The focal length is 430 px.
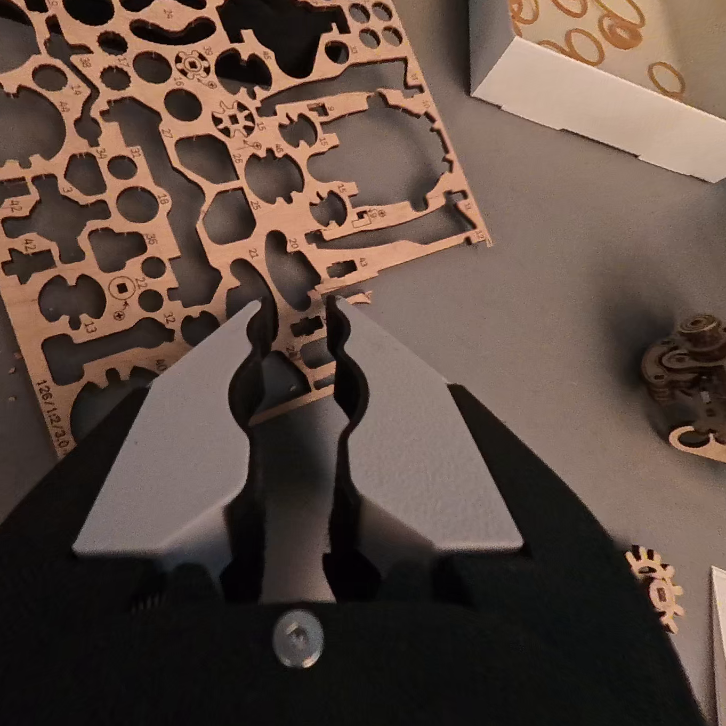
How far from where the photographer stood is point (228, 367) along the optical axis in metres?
0.097

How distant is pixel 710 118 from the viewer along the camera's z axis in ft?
0.780

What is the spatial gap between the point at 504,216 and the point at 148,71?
0.167 metres

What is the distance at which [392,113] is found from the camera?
202 mm

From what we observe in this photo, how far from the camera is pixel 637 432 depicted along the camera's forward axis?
20.7 cm

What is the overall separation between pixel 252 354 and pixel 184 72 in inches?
4.74

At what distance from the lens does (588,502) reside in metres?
0.187

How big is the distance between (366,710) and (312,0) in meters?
0.224

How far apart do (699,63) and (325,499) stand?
366mm

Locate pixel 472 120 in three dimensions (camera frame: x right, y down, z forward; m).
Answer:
(0.053, -0.125, 0.222)

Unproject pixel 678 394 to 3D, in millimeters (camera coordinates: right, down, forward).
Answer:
(143, 13, 224)

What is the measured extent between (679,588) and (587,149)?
0.213 metres

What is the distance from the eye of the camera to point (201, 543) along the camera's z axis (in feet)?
0.215

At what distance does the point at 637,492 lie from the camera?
0.198 m

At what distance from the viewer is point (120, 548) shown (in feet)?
0.200

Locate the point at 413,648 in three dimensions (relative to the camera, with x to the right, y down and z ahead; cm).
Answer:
(0.5, 3.2, 5.3)

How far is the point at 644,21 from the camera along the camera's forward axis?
310mm

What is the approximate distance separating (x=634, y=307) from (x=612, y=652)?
0.680 feet
